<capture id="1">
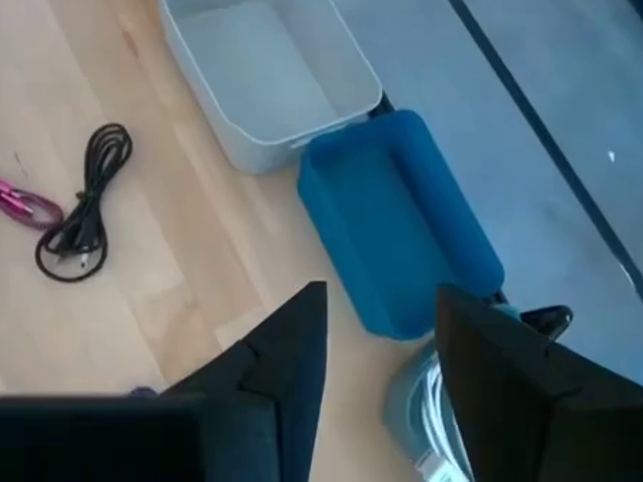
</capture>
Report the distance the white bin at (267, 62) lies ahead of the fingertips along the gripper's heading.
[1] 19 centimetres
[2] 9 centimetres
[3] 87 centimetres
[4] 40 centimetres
4
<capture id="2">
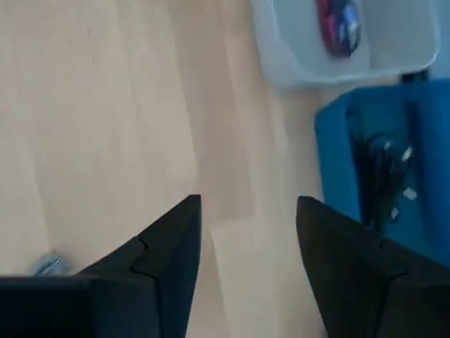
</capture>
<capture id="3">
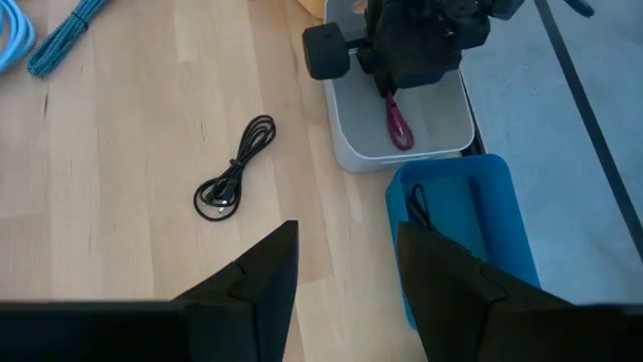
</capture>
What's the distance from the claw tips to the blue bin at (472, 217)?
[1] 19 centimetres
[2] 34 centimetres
2
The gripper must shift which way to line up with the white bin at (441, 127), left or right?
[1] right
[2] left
1
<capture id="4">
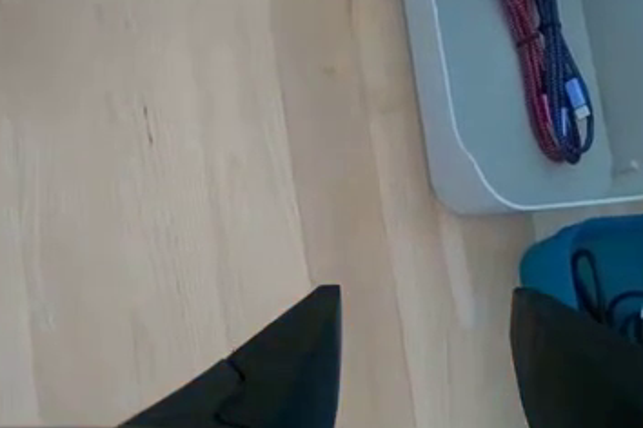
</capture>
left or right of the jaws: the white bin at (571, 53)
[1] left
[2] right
2
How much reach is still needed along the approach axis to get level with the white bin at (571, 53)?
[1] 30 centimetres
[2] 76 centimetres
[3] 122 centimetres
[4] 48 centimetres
1
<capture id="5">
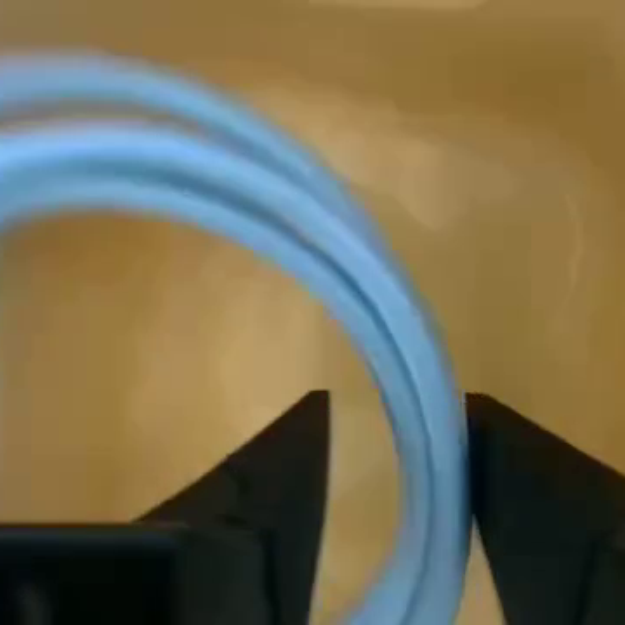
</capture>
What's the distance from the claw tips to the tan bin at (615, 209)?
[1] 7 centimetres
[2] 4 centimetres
1
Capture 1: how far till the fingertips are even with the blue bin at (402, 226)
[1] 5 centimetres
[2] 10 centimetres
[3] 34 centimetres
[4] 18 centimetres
3
